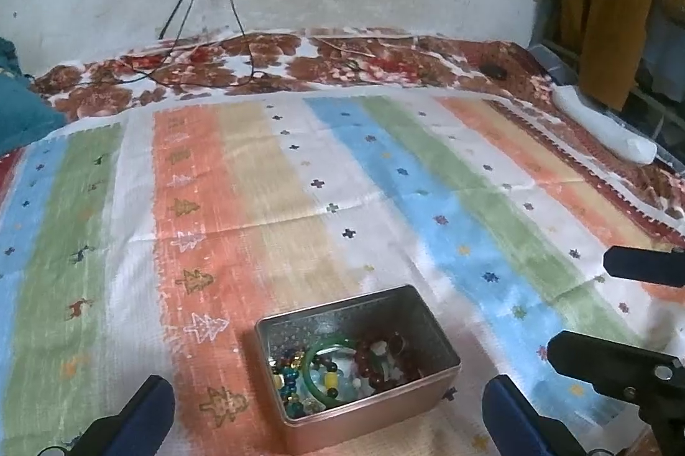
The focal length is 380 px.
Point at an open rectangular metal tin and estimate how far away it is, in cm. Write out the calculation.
Location: (436, 340)
Opposite edges: (339, 300), (377, 430)
Apparent size = √((377 - 339)² + (430 - 300)²) = 135 px
Real size ≈ 11.1 cm
Distance = focal length × real size / apparent size = 380 × 11.1 / 135 = 31.2 cm
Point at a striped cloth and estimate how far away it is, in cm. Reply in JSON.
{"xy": [222, 213], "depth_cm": 47.8}
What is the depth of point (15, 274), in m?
0.365
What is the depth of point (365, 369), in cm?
33.4
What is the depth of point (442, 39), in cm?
108.5
